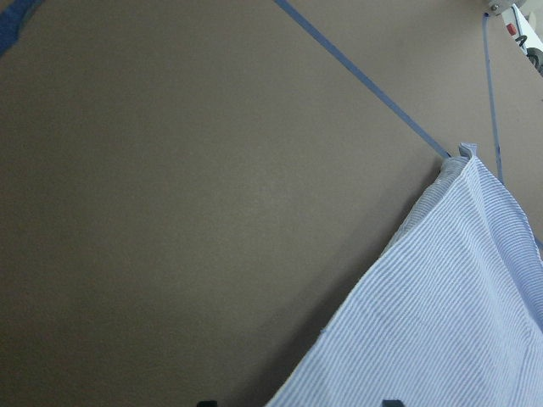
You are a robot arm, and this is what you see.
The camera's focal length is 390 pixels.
Input: What is the distance between the camera and the spot at (198, 381) (cm)? A rough figure will do.
Output: 15cm
Input: Measure the straight-line distance from the spot at (198, 381) to the spot at (362, 214). (Unit: cm) A rough figure will do.
Output: 15cm
Input: At what distance from the camera does the spot at (49, 146) appear (cm)? A rough figure will do.
Output: 15cm
Input: The spot at (362, 214) is how far from the camera (cm)? A rough figure will do.
Output: 25cm
